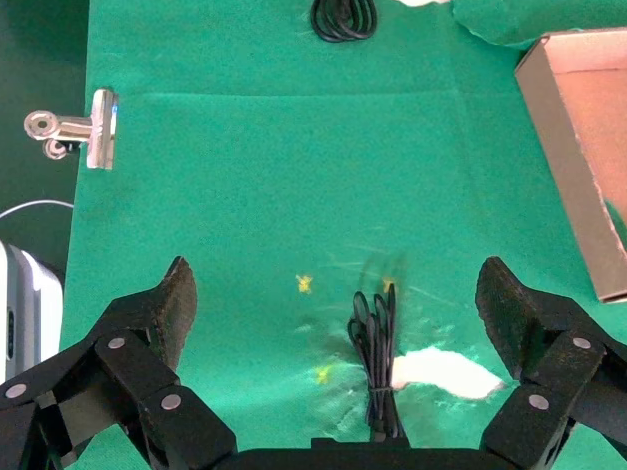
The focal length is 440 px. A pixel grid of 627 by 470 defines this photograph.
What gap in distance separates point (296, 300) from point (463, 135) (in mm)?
222

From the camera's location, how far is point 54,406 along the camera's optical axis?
0.085 metres

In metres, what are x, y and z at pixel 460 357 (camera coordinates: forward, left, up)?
(0.335, -0.113, -0.094)

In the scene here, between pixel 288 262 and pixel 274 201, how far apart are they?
54 mm

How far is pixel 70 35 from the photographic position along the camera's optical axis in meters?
0.433

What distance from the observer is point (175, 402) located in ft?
0.261

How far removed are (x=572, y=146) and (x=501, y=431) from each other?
374 millimetres

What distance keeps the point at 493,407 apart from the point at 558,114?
257mm

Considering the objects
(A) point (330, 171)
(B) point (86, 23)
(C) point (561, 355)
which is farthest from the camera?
(B) point (86, 23)

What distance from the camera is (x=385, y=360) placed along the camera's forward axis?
31.1 centimetres

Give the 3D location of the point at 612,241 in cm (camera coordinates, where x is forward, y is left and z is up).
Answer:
(34.4, -23.5, -0.5)

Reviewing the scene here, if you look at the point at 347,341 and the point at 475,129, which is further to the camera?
the point at 475,129

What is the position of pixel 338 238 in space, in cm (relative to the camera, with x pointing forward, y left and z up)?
(35.8, -2.0, -0.3)

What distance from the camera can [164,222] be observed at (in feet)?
1.127

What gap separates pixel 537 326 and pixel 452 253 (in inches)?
10.30

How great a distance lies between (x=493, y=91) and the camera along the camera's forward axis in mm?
432

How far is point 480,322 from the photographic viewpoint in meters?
0.347

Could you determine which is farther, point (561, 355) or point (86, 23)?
point (86, 23)

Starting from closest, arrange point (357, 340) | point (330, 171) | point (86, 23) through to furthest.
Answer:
point (357, 340), point (330, 171), point (86, 23)

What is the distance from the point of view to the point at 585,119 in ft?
1.427

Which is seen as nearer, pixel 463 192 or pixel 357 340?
pixel 357 340

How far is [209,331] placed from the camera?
0.319 meters

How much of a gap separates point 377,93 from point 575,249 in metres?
0.225
